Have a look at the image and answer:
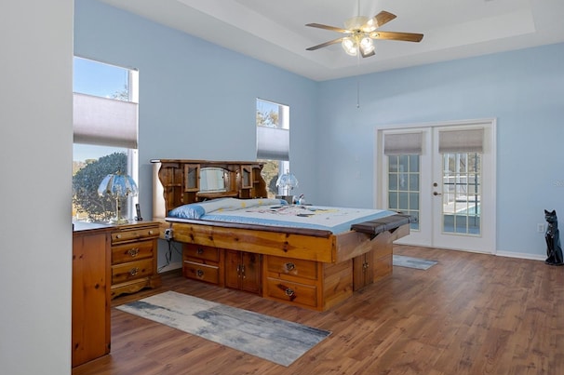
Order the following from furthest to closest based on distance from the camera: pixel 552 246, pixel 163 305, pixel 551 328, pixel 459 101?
pixel 459 101
pixel 552 246
pixel 163 305
pixel 551 328

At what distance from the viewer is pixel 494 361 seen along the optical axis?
2423mm

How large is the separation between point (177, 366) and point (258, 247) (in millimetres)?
1378

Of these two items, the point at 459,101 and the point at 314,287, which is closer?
the point at 314,287

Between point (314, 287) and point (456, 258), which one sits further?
point (456, 258)

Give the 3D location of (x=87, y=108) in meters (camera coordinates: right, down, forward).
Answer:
(-1.93, -0.78, 3.89)

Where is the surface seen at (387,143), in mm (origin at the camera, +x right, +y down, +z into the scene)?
(1791, -742, 6588)

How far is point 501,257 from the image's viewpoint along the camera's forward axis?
17.7 ft

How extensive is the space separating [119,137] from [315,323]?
2.79 metres

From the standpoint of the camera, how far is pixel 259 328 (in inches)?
116

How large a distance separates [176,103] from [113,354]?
301 cm

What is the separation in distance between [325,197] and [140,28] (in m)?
4.29

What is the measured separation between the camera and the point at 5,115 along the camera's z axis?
2.80 ft

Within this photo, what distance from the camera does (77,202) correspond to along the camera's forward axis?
3959mm

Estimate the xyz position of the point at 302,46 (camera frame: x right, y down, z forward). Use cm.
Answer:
(31, -209, 579)

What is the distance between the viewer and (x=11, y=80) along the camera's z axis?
34.1 inches

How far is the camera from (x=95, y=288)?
8.14 feet

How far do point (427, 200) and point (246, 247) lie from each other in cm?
369

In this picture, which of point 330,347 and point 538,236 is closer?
point 330,347

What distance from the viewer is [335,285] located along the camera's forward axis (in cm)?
351

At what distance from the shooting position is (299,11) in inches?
193

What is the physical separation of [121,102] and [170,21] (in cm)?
111

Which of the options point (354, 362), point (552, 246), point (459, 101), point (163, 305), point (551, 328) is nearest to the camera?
point (354, 362)
